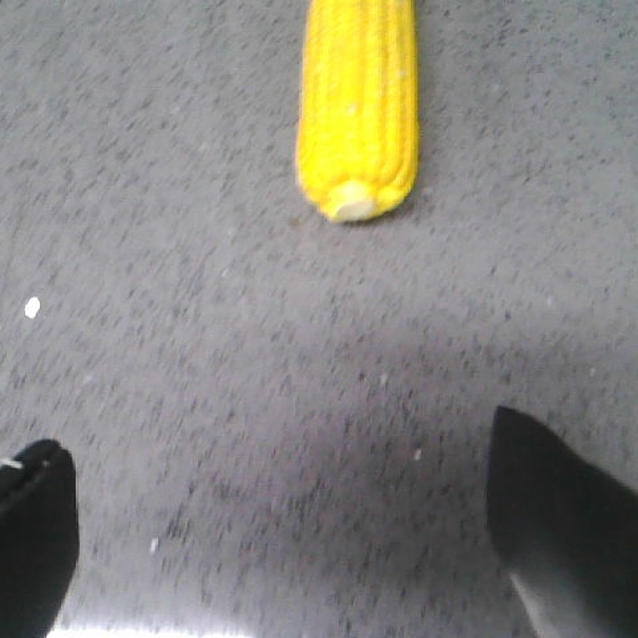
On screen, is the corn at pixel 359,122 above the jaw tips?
yes
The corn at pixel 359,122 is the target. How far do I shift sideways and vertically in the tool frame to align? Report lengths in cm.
right 2.9 cm, up 4.7 cm
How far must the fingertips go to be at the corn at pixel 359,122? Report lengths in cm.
17.7 cm
